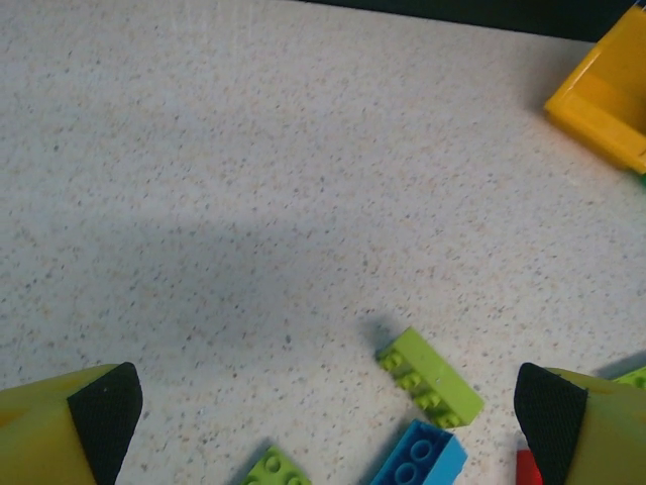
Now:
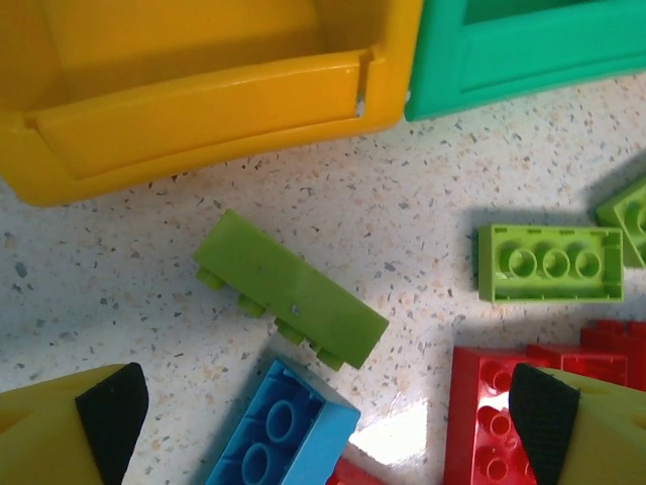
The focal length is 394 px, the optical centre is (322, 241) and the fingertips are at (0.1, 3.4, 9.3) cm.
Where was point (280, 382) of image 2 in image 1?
[417, 432]
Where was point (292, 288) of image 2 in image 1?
[437, 370]
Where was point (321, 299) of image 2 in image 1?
[451, 380]
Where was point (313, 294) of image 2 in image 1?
[448, 376]
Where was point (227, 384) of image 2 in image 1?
[380, 433]
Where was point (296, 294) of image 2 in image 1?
[439, 374]
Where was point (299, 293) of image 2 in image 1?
[440, 374]
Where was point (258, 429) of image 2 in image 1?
[405, 456]
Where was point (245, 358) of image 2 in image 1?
[392, 420]
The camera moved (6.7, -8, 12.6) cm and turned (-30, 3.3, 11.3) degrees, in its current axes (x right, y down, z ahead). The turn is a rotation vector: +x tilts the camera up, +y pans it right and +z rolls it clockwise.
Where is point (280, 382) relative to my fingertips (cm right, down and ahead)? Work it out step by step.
In image 1: (417, 432)
Lens distortion: small
Without the rotation = (417, 432) rotated by (30, -3.3, -11.3) degrees = (398, 195)
Parallax in y = 195 - 382 = -187 px
Pixels from centre = 195 - 241 = -46 px
Depth = (focal length * move down - pixels from centre * move ahead) / parallax = (394 * (-8) - (-46) * 12.6) / (-187) = (-3152 - (-579.6)) / (-187) = -2572.4 / (-187) = 13.8 cm
Right of the camera = (x - centre x) * depth / focal length = (280 - 322) * 13.8 / 394 = -1.5 cm
Down from the camera = (y - centre y) * depth / focal length = (382 - 241) * 13.8 / 394 = 4.9 cm
From the fingertips = (right, down, depth) - fingertips = (-1.5, 4.9, 13.8) - (0.1, 3.4, 9.3) = (-1.6, 1.5, 4.5) cm
If I closed now, would that point be between the fingertips? no
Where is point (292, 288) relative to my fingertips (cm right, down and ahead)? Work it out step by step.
In image 1: (437, 370)
Lens distortion: small
Without the rotation = (437, 370) rotated by (30, -3.3, -11.3) degrees = (413, 137)
Parallax in y = 137 - 288 = -151 px
Pixels from centre = 137 - 241 = -104 px
Depth = (focal length * move down - pixels from centre * move ahead) / parallax = (394 * (-8) - (-104) * 12.6) / (-151) = (-3152 - (-1310.4)) / (-151) = -1841.6 / (-151) = 12.2 cm
Right of the camera = (x - centre x) * depth / focal length = (292 - 322) * 12.2 / 394 = -0.9 cm
Down from the camera = (y - centre y) * depth / focal length = (288 - 241) * 12.2 / 394 = 1.5 cm
From the fingertips = (right, down, depth) - fingertips = (-0.9, 1.5, 12.2) - (0.1, 3.4, 9.3) = (-1.0, -1.9, 2.9) cm
If I closed now, would that point be between the fingertips? no
